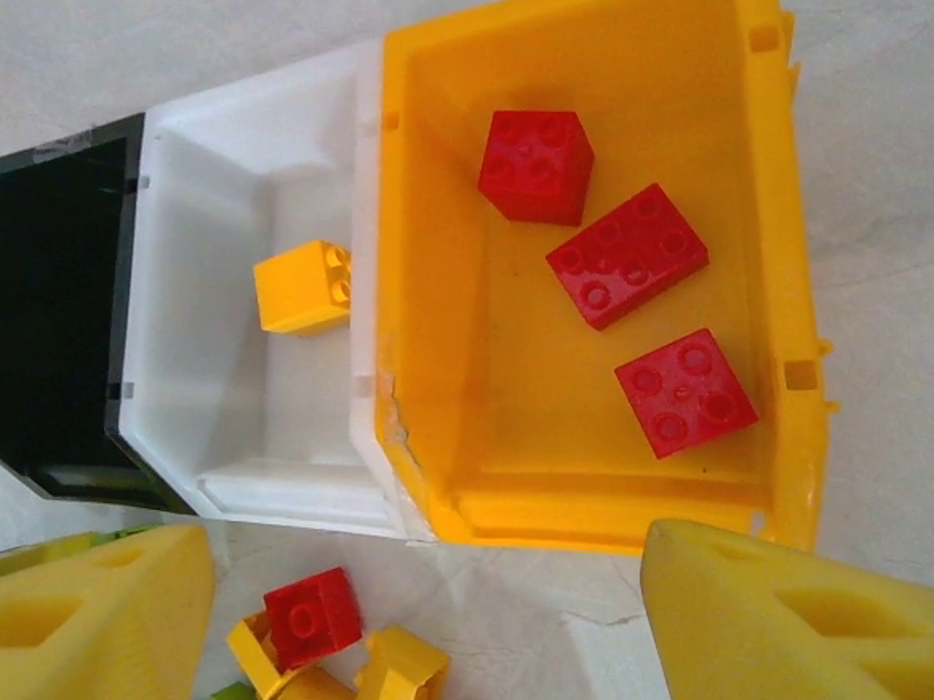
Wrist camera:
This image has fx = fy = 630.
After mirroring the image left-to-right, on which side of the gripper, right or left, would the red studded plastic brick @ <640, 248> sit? Left.
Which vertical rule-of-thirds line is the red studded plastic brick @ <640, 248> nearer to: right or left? Right.
